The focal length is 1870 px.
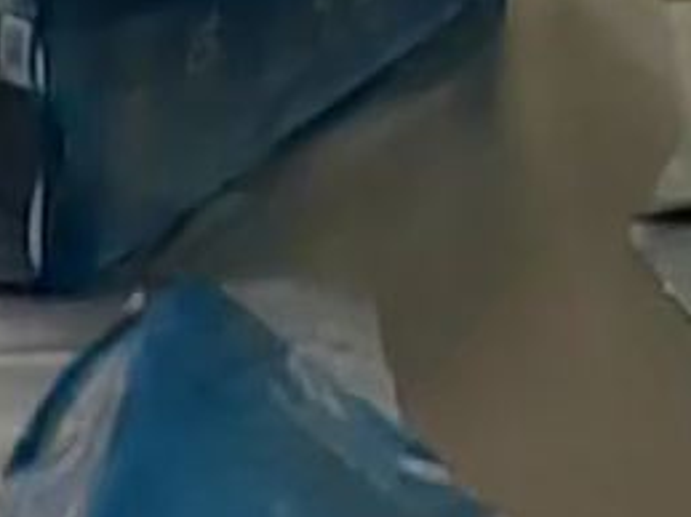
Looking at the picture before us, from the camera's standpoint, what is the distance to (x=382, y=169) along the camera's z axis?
4.315 ft

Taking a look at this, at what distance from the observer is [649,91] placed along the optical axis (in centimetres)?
137.4

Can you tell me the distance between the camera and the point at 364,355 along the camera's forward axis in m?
1.005

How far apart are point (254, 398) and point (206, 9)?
17.43 inches

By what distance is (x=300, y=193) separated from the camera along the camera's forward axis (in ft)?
4.088

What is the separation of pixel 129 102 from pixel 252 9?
0.112m

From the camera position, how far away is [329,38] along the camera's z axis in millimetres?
1186

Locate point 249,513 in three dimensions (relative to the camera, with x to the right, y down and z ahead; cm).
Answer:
(-2.8, 7.2, 53.7)

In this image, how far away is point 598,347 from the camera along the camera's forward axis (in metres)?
1.341

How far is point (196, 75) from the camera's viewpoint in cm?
107.0

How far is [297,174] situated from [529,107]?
0.224 meters

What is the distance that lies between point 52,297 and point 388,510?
44.6 cm

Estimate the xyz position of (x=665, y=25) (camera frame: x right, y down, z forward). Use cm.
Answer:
(22.9, -16.9, 137.5)

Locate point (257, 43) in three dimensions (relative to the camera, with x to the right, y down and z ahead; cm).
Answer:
(-5.2, -12.8, 111.1)

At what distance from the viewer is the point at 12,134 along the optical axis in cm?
96.9

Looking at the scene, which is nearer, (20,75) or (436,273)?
(20,75)

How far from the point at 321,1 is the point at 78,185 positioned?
23.2cm

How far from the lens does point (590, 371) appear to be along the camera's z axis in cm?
132.9

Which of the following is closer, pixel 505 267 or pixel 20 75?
pixel 20 75

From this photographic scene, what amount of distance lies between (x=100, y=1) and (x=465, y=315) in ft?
1.592
